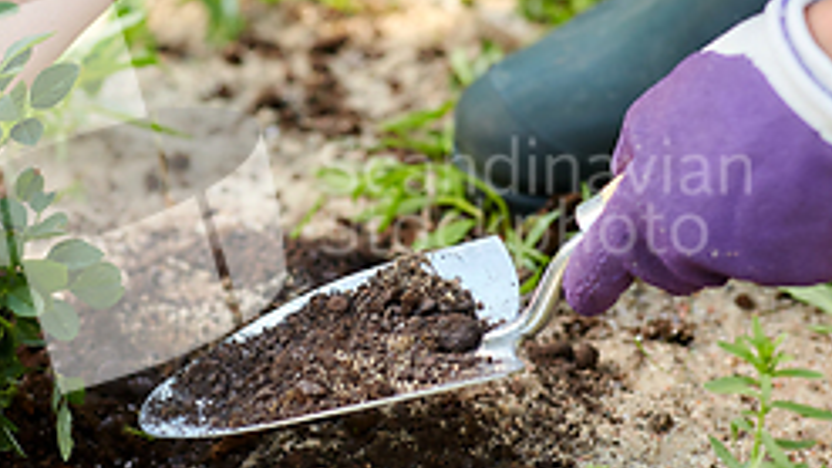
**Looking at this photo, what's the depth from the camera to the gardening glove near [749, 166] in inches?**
27.4 in.

